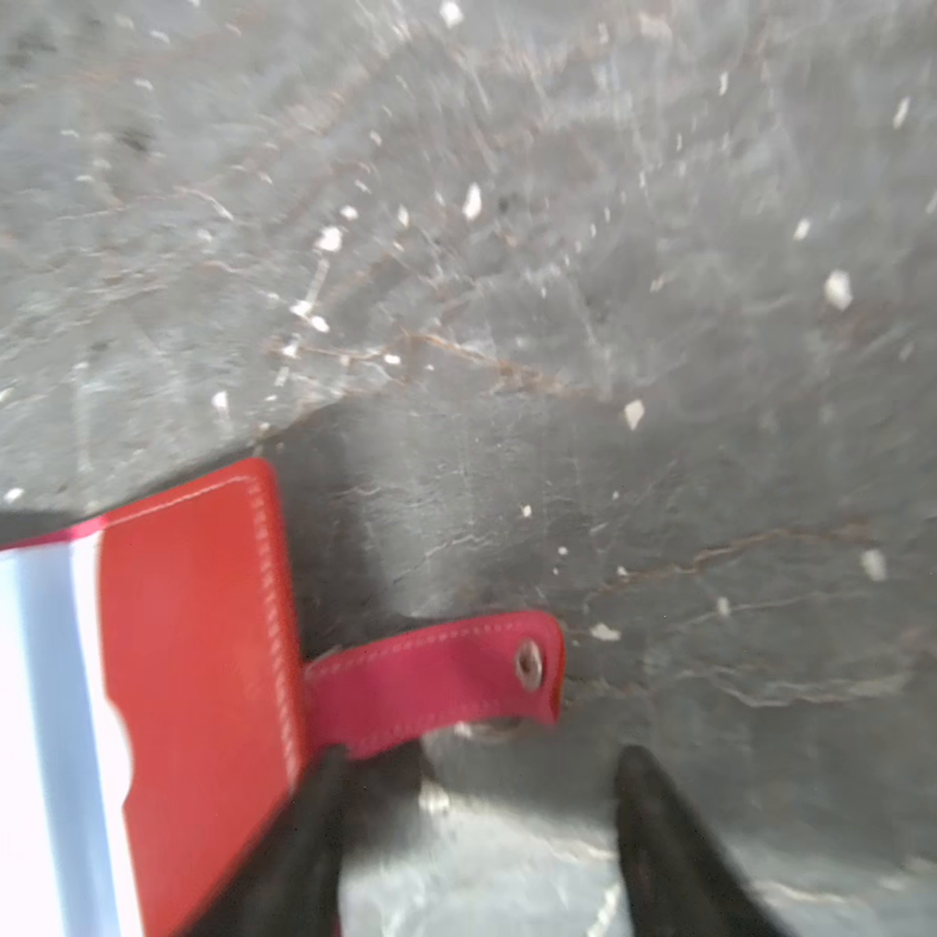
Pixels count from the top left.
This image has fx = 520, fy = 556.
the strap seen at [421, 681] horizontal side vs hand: left
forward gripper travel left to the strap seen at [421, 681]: 23 mm
